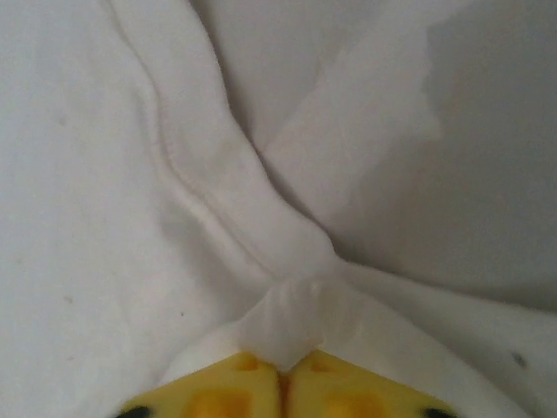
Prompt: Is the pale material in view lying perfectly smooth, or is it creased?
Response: It is creased, with folds gathering near the bottom of the view.

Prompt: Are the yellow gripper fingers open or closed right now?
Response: The gripper is closed, with its yellow fingertips together.

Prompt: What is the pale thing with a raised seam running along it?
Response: A piece of white cloth

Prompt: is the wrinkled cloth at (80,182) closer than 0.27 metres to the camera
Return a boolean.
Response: True

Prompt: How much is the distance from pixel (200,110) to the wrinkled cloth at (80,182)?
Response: About 0.063 metres

